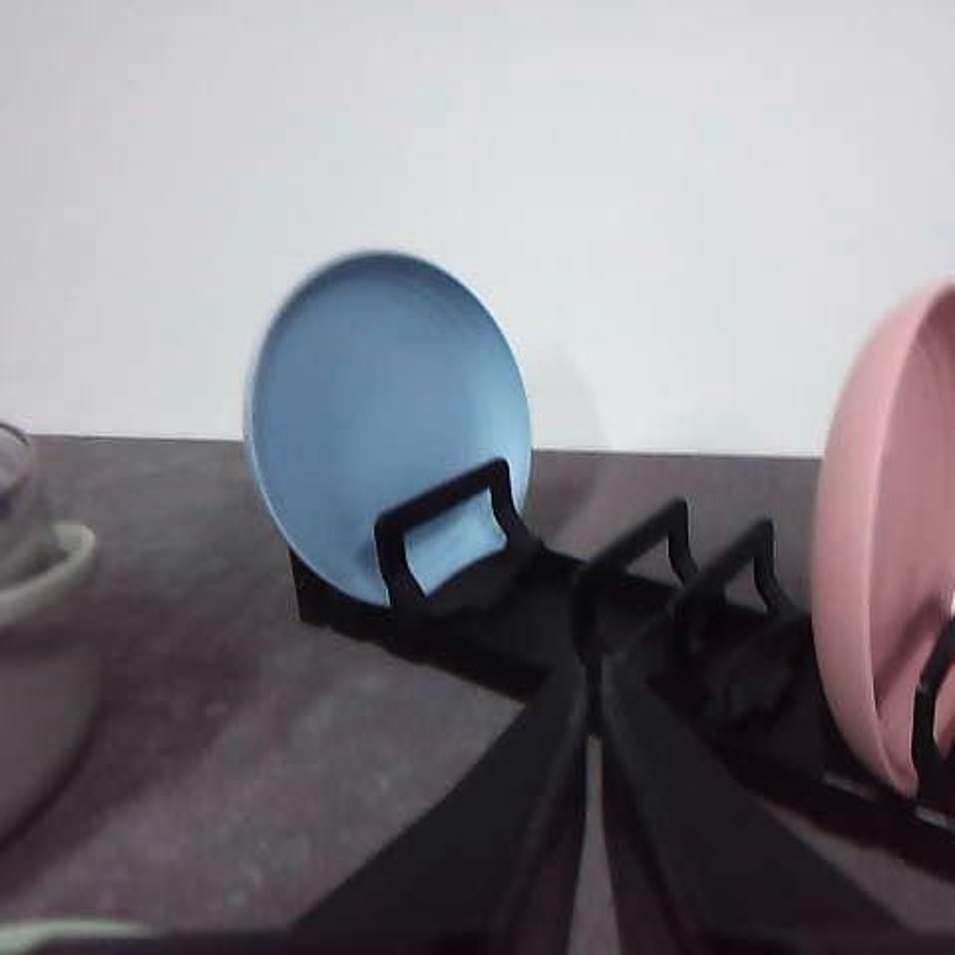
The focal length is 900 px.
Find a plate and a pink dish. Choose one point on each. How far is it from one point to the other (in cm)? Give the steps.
Plate: pixel (384, 388), depth: about 52.1 cm
Pink dish: pixel (906, 492), depth: about 39.6 cm
Difference in the image plane: about 26.4 cm
Depth difference = 52.1 - 39.6 = 12.5 cm
Straight-line distance = sqrt(difference in the image plane^2 + depth difference^2) = sqrt(26.4^2 + 12.5^2) = 29.2 cm
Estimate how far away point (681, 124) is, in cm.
66.6
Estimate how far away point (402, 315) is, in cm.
52.9
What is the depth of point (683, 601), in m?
0.382
